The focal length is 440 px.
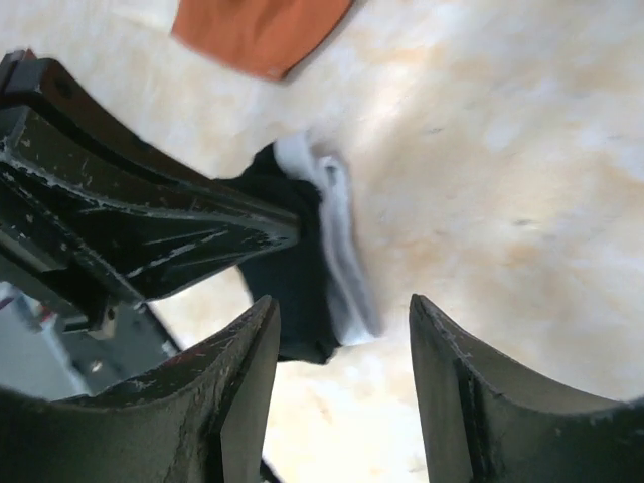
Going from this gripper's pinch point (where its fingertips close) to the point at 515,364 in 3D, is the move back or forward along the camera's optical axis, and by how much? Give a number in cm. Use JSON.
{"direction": "back", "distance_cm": 6.3}

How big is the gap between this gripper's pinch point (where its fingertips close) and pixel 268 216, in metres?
0.072

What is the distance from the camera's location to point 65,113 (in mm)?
159

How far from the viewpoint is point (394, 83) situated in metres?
0.220

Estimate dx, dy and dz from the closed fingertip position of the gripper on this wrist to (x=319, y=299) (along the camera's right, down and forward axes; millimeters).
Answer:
(-9, 8, 73)

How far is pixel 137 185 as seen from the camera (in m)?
0.172

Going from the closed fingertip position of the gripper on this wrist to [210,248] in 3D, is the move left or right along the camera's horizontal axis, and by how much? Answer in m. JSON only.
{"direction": "left", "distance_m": 0.060}

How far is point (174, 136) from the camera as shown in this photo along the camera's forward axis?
0.322 m

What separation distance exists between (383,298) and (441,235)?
0.046 m

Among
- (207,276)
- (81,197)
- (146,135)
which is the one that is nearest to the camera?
(81,197)

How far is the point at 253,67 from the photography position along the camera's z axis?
27.0 centimetres

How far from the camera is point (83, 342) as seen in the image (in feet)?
1.299

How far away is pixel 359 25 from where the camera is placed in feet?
0.754

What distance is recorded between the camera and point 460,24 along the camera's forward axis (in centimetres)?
19.9

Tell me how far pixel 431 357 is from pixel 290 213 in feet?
0.416

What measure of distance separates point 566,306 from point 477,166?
0.241 feet

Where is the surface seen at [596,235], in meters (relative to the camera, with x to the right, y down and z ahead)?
(0.114, -0.002, 0.171)

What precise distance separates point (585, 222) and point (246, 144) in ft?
0.653

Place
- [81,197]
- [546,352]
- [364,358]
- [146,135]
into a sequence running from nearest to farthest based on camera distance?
[81,197] → [546,352] → [364,358] → [146,135]

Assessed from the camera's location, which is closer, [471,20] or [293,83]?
[471,20]

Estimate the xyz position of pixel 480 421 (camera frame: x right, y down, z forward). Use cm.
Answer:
(2.4, 2.8, 6.5)

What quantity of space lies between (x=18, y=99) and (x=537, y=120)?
197 mm

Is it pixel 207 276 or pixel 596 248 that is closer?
pixel 596 248

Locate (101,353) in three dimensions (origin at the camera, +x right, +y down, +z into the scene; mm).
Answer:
(-187, 96, 383)

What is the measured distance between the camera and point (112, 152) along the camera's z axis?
17.2 cm

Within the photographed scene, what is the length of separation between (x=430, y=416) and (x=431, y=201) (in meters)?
0.127

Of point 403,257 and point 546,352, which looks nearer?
point 546,352
